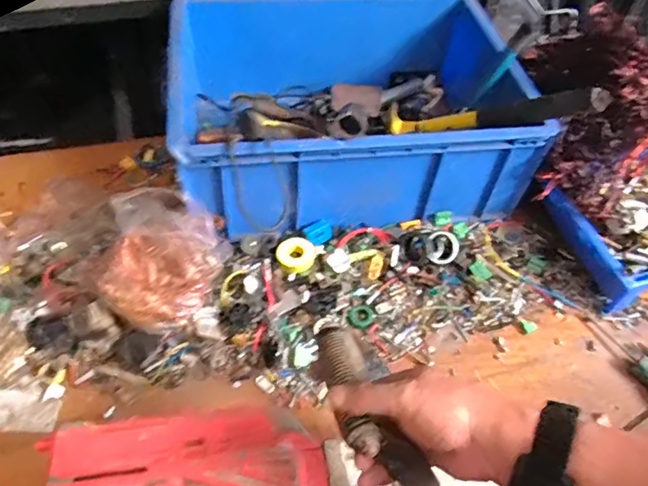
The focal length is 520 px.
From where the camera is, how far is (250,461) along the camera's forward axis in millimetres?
466

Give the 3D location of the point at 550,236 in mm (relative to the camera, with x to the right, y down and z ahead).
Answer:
(338, -10, 770)

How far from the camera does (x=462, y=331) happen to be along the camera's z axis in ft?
2.250

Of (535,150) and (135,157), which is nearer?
(535,150)

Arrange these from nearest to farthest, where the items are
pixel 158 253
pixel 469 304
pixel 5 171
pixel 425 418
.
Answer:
1. pixel 425 418
2. pixel 158 253
3. pixel 469 304
4. pixel 5 171

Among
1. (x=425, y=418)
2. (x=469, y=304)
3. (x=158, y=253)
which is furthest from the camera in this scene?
(x=469, y=304)

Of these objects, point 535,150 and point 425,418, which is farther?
point 535,150

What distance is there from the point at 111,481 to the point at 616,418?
0.566 meters

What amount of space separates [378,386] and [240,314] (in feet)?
1.050

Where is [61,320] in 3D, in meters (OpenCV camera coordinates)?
(-0.323, 0.095, 0.651)

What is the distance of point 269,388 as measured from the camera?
2.038ft

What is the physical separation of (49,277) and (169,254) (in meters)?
0.170

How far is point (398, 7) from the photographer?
0.850m

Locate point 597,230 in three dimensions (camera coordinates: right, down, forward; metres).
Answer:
(0.370, -0.017, 0.698)

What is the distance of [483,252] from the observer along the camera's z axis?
2.424 ft

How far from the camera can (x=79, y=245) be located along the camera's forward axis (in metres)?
0.703

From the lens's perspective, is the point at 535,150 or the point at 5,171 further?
the point at 5,171

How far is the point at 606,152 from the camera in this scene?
68.6 centimetres

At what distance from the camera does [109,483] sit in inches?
17.30

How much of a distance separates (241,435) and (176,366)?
17.7cm

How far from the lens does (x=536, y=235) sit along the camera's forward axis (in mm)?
778

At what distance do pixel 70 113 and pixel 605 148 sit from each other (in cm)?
144.0

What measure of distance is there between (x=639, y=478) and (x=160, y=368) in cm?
49.4
